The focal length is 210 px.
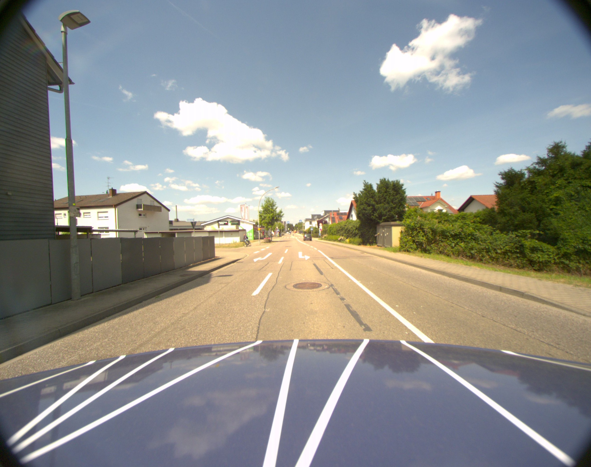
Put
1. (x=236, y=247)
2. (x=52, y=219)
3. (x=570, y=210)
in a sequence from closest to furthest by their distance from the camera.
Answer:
(x=52, y=219) → (x=570, y=210) → (x=236, y=247)

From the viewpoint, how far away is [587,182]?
1174 centimetres

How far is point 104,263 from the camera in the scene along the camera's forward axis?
19.1 feet

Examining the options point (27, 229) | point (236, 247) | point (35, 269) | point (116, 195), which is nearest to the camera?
point (35, 269)

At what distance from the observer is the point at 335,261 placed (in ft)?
39.3

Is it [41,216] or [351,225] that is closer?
[41,216]

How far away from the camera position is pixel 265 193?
28072 millimetres

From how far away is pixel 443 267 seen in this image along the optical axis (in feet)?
28.6

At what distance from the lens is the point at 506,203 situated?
1401 centimetres

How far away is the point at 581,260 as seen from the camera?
1133 centimetres

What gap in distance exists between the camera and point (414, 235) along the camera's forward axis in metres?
13.2

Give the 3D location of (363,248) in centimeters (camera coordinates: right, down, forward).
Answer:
(623, 116, 1932)

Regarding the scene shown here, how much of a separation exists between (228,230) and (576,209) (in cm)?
3736

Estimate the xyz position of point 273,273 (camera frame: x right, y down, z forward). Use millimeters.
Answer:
(-990, 1635, 8978)

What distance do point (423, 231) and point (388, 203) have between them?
231 inches

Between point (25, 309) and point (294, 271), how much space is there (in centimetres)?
743

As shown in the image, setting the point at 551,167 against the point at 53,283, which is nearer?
the point at 53,283

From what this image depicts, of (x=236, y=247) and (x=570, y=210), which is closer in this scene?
(x=570, y=210)

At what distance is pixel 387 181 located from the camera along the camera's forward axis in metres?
18.8

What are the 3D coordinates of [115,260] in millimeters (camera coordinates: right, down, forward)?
(-5399, 723, 6178)

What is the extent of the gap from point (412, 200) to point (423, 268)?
3576 centimetres

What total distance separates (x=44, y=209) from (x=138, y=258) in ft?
11.1

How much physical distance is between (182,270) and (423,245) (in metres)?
14.2
